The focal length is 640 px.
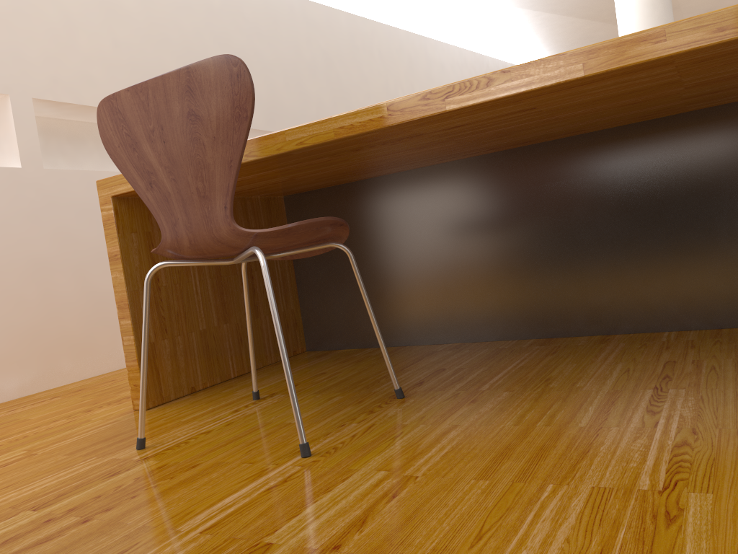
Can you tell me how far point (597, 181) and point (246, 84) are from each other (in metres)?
1.06

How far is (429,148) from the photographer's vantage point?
1.61 meters

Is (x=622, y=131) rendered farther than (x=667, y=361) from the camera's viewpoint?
Yes

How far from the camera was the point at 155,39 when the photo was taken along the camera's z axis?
2.88 metres

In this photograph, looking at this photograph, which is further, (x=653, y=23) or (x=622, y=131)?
(x=653, y=23)

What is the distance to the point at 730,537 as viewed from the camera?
628mm

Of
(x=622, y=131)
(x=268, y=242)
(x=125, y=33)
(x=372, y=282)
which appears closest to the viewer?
(x=268, y=242)

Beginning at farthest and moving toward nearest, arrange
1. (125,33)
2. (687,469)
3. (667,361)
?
(125,33)
(667,361)
(687,469)

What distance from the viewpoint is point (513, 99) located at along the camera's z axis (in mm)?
1141

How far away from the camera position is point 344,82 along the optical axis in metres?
4.29

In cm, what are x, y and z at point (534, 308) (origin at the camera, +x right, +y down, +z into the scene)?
(48, 9, 186)

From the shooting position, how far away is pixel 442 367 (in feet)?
5.44

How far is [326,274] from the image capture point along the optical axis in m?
2.20

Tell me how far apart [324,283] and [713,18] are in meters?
1.48

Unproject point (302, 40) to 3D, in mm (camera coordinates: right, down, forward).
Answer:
(-408, -1448, 3909)

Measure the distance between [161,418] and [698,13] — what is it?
28.0 ft

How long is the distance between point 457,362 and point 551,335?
0.33 metres

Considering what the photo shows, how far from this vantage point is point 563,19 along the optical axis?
7.40 m

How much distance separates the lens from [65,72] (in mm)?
2464

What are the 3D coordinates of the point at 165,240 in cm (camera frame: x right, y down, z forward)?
(-39, -7, 124)

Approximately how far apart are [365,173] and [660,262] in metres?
0.86

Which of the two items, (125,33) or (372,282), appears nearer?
(372,282)

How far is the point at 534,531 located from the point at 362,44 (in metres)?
4.35
